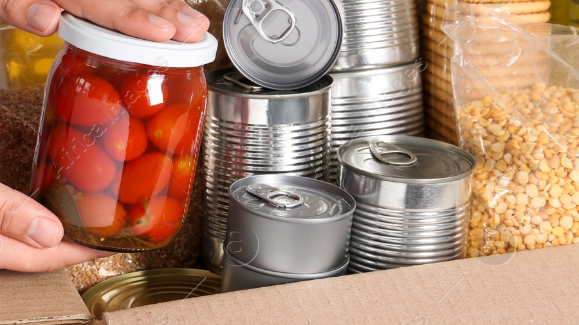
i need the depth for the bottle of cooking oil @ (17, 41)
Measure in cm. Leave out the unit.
81.9

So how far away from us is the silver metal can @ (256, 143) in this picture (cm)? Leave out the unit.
74.6

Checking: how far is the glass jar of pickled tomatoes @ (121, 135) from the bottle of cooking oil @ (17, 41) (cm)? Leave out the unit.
18.9

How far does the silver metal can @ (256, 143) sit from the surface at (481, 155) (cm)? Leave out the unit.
13.7

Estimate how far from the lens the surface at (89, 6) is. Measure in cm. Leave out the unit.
67.1

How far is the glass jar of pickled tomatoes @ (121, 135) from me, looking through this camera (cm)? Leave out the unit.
65.3

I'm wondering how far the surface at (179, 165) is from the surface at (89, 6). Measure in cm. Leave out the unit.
10.1

